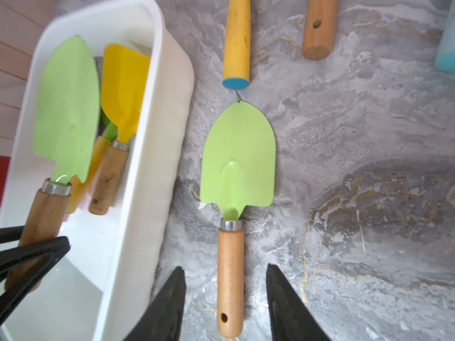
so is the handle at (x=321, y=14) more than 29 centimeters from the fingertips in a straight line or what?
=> No
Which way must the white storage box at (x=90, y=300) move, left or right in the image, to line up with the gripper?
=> Right
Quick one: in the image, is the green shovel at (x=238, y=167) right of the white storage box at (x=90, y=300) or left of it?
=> Right
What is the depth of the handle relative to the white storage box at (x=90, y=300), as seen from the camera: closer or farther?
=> Closer
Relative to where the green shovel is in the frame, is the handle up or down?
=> Up
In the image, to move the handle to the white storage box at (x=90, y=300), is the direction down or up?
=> Down
